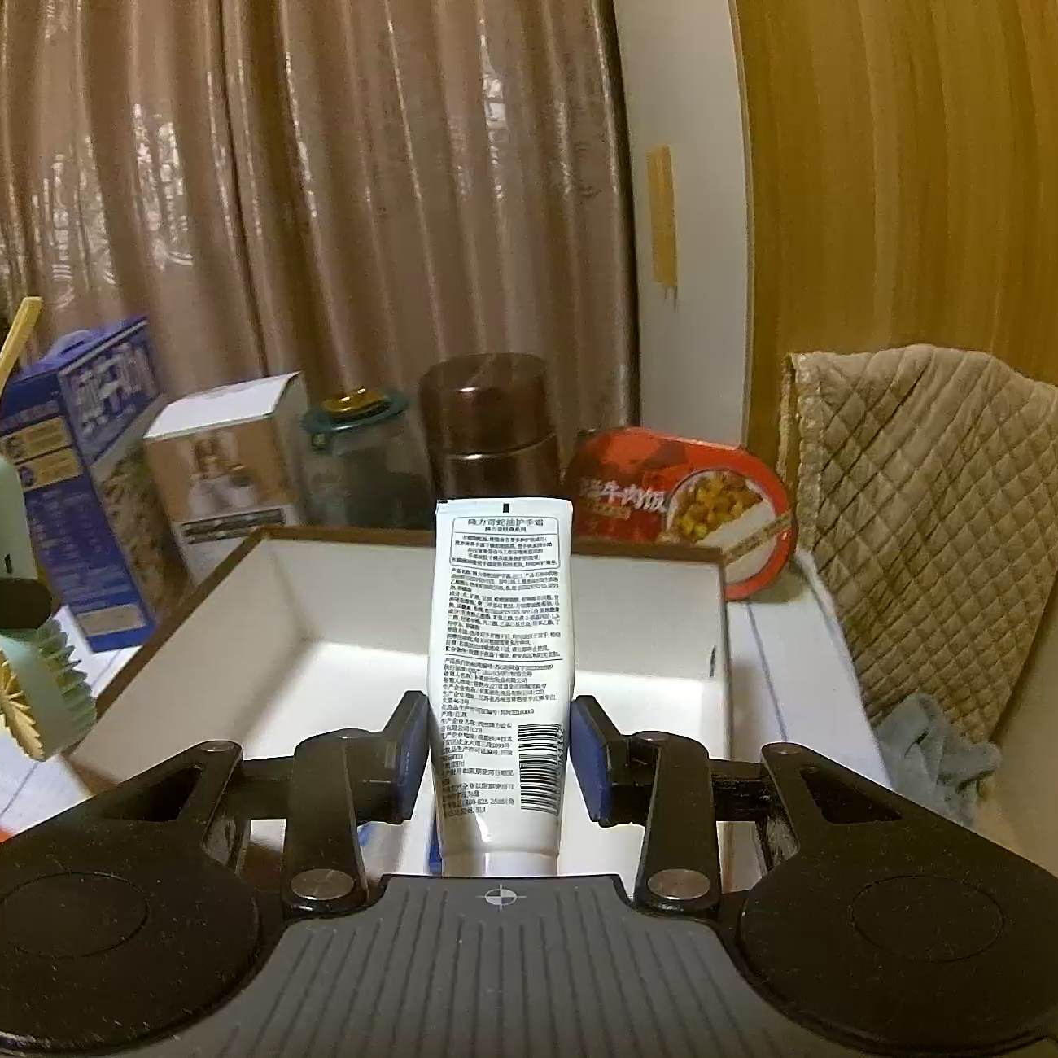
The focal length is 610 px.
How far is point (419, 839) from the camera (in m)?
0.338
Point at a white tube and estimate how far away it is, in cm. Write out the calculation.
Location: (503, 618)
Edge pixels: (429, 686), (571, 686)
Size in the image = 571 − 429 = 142 px
Real size ≈ 3.4 cm
Distance from the camera = focal length × real size ÷ size in the image = 610 × 3.4 ÷ 142 = 14.6 cm
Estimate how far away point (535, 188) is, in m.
1.135
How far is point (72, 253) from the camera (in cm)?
121.8
